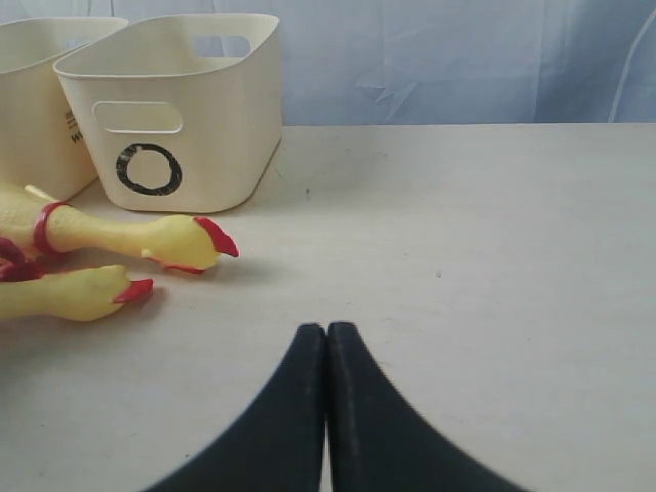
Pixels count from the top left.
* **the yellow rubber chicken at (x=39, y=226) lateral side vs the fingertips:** left
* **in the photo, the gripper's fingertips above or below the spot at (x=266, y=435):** above
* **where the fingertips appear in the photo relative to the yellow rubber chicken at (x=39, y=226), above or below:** below
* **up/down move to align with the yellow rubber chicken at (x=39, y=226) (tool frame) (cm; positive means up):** -7.3
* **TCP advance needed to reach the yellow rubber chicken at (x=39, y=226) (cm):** 28.8
